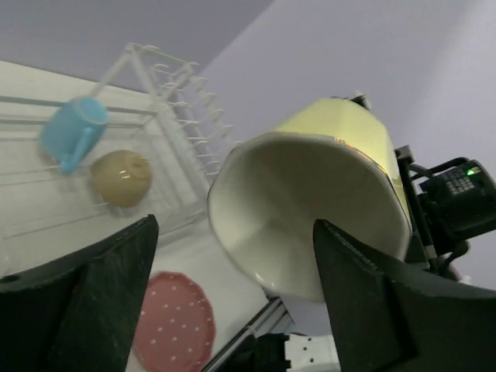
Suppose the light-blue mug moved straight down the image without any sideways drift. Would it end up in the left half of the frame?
yes

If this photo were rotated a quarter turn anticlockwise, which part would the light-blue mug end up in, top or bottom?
bottom

